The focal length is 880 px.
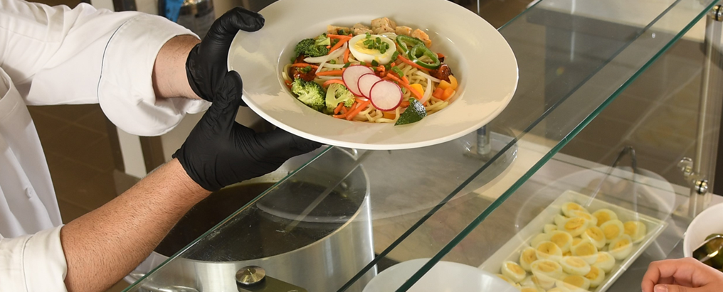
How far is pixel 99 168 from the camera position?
4122mm

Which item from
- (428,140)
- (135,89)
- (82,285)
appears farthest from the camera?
(135,89)

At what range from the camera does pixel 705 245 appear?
173 cm

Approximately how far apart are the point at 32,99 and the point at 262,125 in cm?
187

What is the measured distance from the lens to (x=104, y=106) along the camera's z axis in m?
1.74

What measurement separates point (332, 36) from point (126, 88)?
1.70 ft

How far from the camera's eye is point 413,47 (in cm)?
132

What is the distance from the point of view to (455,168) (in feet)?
3.76

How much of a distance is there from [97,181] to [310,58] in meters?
2.93

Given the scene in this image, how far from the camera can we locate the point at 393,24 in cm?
140

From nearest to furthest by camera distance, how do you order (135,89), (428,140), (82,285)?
(428,140) → (82,285) → (135,89)

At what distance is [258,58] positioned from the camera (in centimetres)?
130

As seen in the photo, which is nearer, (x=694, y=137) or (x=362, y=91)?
(x=362, y=91)

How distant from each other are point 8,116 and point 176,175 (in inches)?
23.8

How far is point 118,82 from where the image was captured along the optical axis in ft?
5.55

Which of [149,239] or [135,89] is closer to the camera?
[149,239]

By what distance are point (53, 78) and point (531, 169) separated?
108 centimetres

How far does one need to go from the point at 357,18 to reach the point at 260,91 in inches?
11.5

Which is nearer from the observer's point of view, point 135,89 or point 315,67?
point 315,67

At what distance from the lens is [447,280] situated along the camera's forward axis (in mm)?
1338

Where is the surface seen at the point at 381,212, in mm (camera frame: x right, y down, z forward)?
(25, 81, 1077)

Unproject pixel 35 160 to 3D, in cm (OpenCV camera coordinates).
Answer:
(-66, 3, 184)

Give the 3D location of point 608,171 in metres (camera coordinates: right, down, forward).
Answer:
(0.48, 0.05, 1.68)
